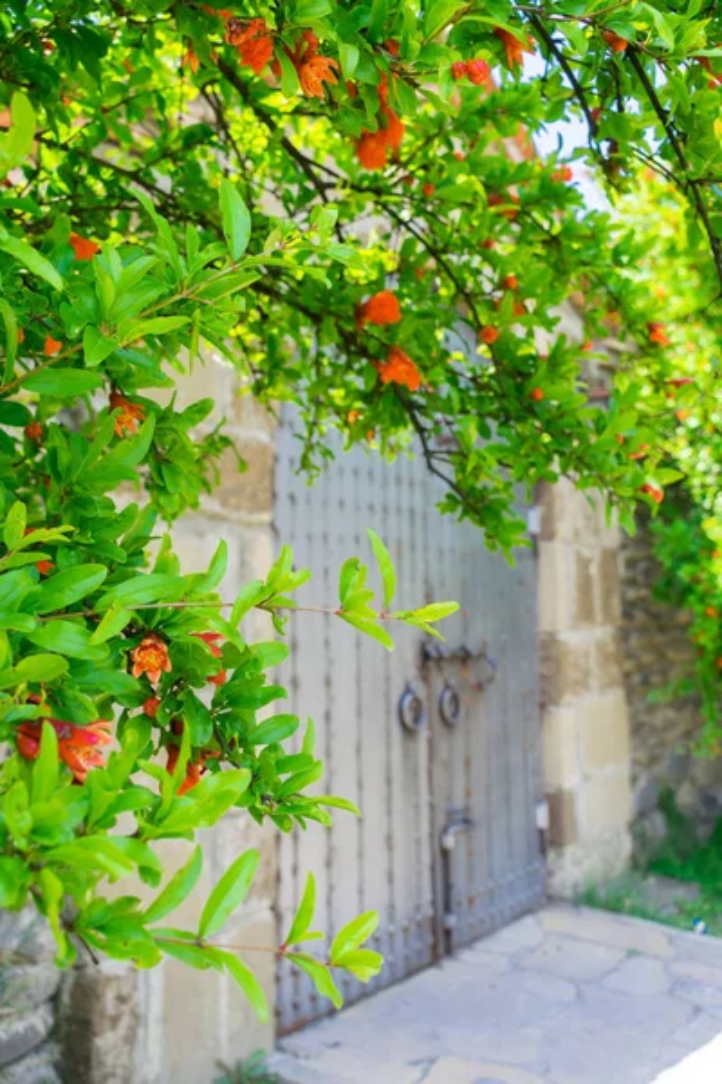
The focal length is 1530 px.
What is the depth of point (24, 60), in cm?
108.2
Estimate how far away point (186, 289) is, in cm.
86.4
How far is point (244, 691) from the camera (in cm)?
88.9
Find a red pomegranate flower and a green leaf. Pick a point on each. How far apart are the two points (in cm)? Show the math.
Red pomegranate flower: at (69, 743), depth ≈ 82.5 cm
Green leaf: at (53, 913), depth ≈ 76.5 cm
Offset across the image ≈ 7.7 cm
Depth offset = 82.5 - 76.5 = 6.0 cm
Distance = sqrt(offset across the image^2 + depth offset^2) = sqrt(7.7^2 + 6.0^2) = 9.8 cm
